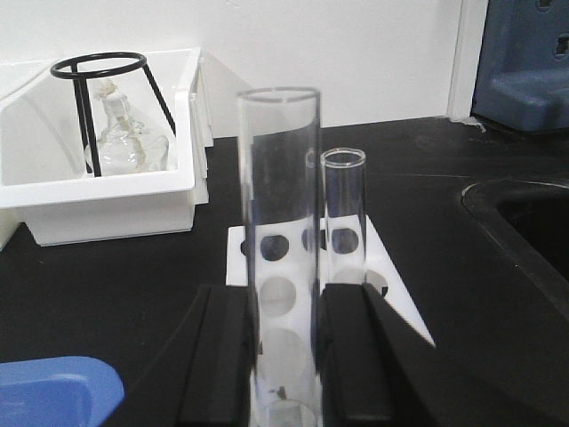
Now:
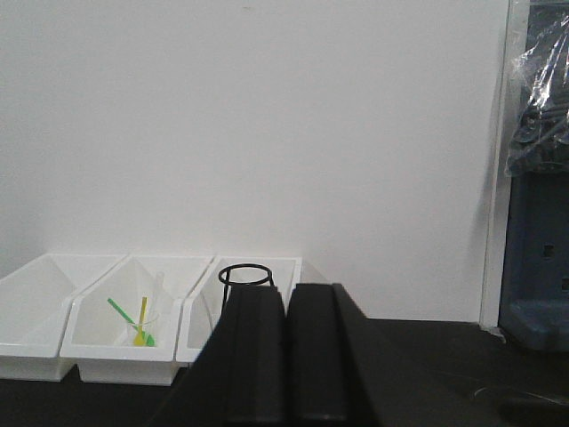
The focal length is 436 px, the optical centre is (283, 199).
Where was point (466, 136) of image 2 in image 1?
out of view
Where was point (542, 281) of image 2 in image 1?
[534, 43]
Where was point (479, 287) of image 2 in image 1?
[449, 66]
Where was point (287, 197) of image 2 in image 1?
out of view
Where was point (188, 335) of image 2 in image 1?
[4, 166]
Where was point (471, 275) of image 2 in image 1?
[440, 49]
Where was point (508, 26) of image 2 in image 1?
out of view
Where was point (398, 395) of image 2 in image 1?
on the gripper
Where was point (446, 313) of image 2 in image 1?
[405, 109]
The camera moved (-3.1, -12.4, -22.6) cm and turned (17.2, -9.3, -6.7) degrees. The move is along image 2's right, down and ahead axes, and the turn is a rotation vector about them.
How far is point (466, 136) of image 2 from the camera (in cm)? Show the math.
In image 1: out of view, so can't triangulate
Depth by eye ≈ 70.9 cm
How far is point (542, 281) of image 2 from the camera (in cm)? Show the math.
In image 1: (534, 43)
Lens distortion: small
With the camera's turn undone = (534, 43) rotated by (-17.2, 9.3, 6.7) degrees = (632, 206)
Parallax in x = 632 − 542 = 90 px
Pixels from centre = 632 − 283 = 349 px
Depth = (focal length × move right − pixels from centre × move ahead) / parallax = (436 × (-3.1) − 349 × (-22.6)) / 90 = (-1351.6 − (-7887.4)) / 90 = 6535.8 / 90 = 72.6 cm
